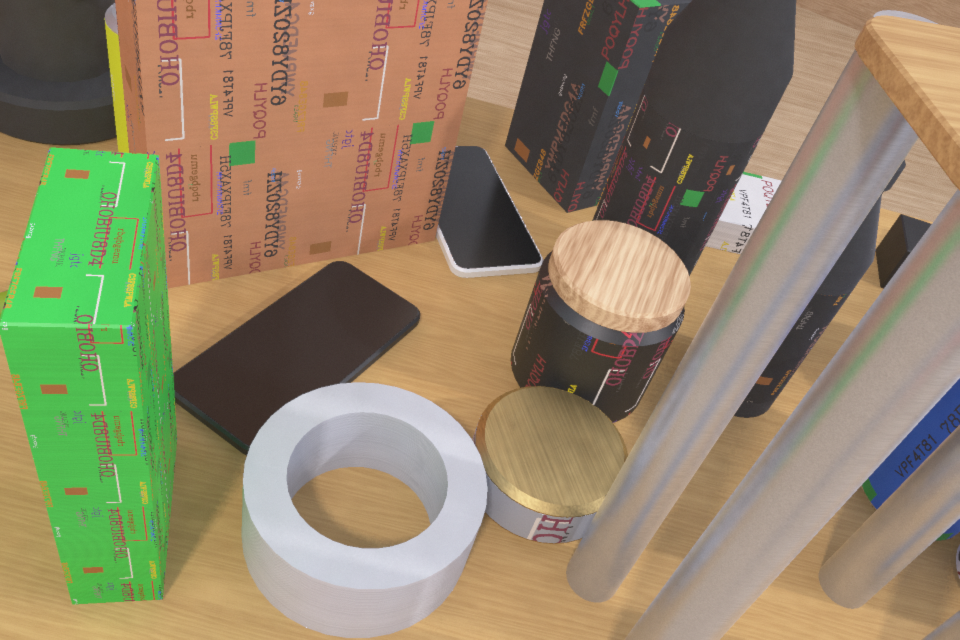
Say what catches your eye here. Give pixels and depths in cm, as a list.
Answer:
- can (547, 462): 45.3 cm
- jar (602, 315): 45.8 cm

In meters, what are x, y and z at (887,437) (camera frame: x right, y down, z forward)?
(0.111, 0.032, 0.236)

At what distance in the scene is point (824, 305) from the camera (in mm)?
483

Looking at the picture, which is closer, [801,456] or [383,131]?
[801,456]

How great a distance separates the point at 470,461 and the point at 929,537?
22.5cm

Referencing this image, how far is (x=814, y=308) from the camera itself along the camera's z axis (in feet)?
1.589

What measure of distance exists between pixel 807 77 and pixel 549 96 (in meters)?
2.789

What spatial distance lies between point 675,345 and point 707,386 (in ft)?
0.880

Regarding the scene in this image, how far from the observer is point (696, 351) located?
1.064 feet

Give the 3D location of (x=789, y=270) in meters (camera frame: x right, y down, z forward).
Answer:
(0.100, -0.016, 0.281)

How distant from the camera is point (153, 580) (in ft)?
1.254

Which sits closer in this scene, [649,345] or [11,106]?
[649,345]

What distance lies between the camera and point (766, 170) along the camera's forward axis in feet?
8.508

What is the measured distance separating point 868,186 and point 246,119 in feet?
1.079

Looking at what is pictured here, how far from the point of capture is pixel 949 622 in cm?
38.7

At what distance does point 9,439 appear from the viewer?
43.7 centimetres

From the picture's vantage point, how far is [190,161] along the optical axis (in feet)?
1.546
